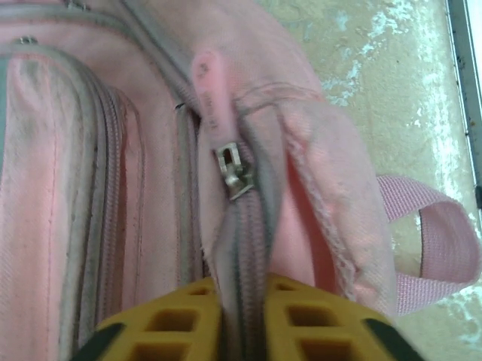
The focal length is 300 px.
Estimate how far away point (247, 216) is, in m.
0.08
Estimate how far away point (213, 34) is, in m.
0.10
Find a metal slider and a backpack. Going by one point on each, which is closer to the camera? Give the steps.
Metal slider: at (236, 173), depth ≈ 8.6 cm
Backpack: at (178, 150), depth ≈ 11.3 cm
Comparison: 8.6 < 11.3
Closer: metal slider
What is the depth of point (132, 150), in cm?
11.9
